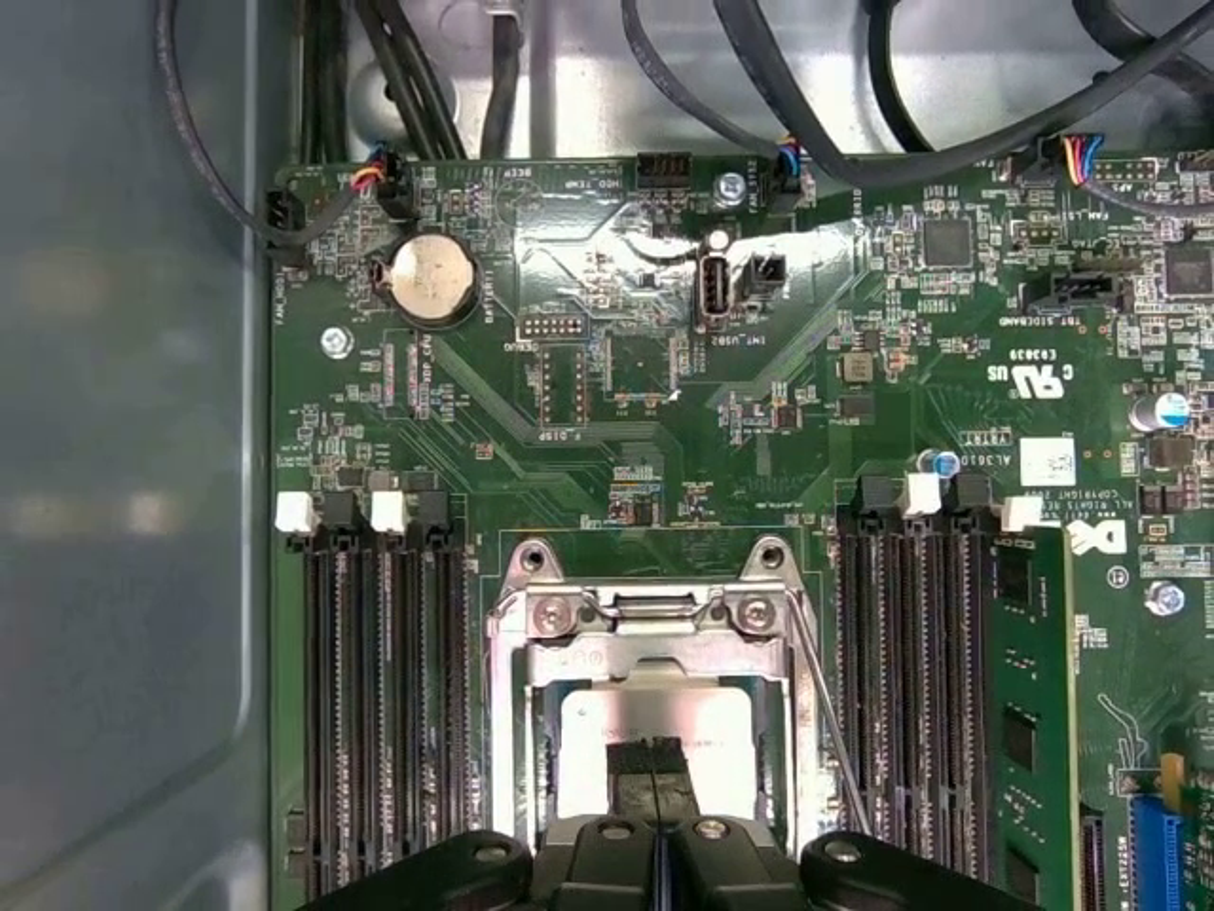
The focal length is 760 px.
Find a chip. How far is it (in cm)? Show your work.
Position in the image: (945, 236)
Edge pixels: (922, 242), (972, 242)
Size in the image = 972 − 922 = 50 px
Real size ≈ 1.2 cm
Depth = focal length × real size / size in the image = 760 × 1.2 / 50 = 18.2 cm
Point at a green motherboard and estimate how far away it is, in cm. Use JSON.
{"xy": [647, 365], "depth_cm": 17.9}
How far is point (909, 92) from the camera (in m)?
0.19
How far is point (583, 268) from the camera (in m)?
0.18
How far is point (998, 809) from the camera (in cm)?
16.6
